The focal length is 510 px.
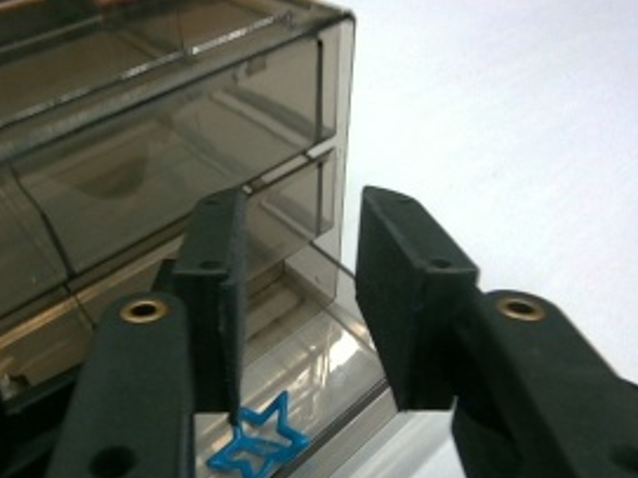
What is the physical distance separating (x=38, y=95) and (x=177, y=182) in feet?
0.363

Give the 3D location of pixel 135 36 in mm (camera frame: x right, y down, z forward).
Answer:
(-68, -75, 185)

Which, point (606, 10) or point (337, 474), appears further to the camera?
point (606, 10)

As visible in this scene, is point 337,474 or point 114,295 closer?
point 114,295

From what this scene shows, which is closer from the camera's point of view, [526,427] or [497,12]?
[526,427]

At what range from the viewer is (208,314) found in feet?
0.241

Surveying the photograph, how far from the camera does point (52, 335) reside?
0.103 metres

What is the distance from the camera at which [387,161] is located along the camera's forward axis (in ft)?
0.848

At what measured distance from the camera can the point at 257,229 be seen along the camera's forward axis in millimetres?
138

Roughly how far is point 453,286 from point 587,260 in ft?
0.513

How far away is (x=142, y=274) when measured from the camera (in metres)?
0.109

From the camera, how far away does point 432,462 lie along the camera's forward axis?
0.149 meters

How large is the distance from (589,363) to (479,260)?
0.148 meters

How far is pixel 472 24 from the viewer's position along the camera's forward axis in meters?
0.378

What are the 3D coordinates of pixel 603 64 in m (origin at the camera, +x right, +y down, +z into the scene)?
(0.172, -0.106, 0.332)

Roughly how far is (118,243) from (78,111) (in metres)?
0.029

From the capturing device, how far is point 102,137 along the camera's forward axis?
9.1 centimetres
